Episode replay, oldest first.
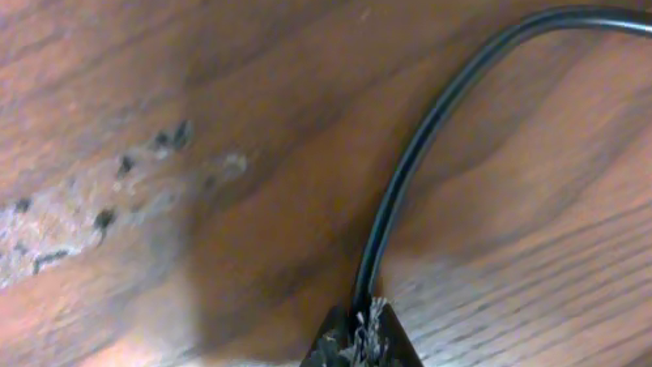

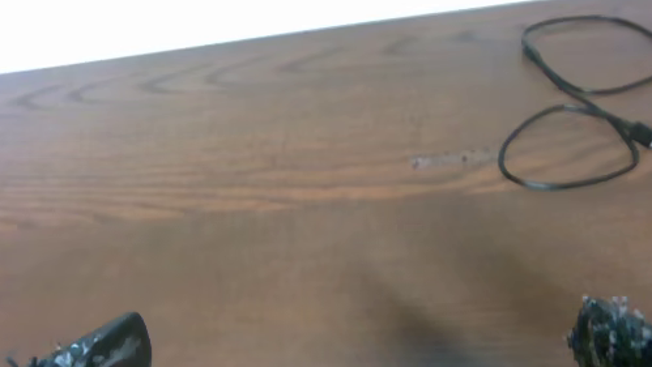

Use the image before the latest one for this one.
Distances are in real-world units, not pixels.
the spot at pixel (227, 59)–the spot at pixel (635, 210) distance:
0.099 m.
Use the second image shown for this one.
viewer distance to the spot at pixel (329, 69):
0.533 m.
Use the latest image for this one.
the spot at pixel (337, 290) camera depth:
0.309 m.
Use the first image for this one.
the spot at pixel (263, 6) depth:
0.090 m.
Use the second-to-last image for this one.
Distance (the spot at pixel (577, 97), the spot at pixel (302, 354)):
0.086 m.
